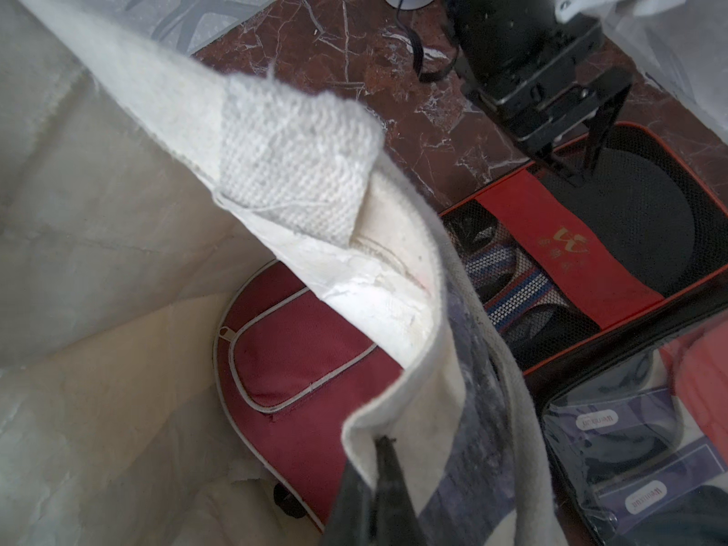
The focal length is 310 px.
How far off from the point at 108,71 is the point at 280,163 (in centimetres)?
5.4

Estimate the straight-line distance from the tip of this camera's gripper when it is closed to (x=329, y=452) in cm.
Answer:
20.1

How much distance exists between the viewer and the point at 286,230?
9.4cm

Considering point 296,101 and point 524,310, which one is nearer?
point 296,101

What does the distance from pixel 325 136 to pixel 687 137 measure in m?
0.46

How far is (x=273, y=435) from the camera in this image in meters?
0.27

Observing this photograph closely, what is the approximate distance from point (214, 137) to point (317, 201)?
0.098 ft

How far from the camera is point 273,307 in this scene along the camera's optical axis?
30.0 centimetres

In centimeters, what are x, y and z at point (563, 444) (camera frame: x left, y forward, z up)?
(-17.0, 25.7, -13.6)

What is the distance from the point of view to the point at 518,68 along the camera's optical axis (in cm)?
20.0

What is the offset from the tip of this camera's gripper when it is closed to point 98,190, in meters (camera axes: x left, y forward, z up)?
(0.109, 0.031, 0.082)

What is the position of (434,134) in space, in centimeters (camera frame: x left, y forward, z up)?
(-8.9, 38.5, 16.2)

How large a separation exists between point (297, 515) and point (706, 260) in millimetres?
426

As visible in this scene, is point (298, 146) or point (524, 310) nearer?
point (298, 146)

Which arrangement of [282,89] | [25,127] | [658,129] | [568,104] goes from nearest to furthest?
[282,89] < [25,127] < [568,104] < [658,129]

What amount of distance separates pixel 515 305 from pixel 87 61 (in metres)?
0.31

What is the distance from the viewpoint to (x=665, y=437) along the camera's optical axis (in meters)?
0.25

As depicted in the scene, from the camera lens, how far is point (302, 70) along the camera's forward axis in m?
0.45

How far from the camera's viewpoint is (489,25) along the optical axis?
19.0cm

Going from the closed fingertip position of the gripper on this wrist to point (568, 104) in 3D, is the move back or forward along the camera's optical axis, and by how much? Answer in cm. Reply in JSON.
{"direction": "forward", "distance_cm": 9.3}

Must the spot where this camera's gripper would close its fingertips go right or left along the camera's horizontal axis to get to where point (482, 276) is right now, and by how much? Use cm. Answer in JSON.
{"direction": "right", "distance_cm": 11.7}

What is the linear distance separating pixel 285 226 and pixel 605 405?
31.5cm

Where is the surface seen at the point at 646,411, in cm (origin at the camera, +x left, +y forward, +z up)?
(-24.3, 25.8, -11.0)

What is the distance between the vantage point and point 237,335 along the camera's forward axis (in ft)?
0.95

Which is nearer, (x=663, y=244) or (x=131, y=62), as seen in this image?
(x=131, y=62)

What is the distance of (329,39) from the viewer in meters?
0.45

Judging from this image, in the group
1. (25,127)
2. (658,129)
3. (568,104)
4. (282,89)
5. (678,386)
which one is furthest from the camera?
(658,129)
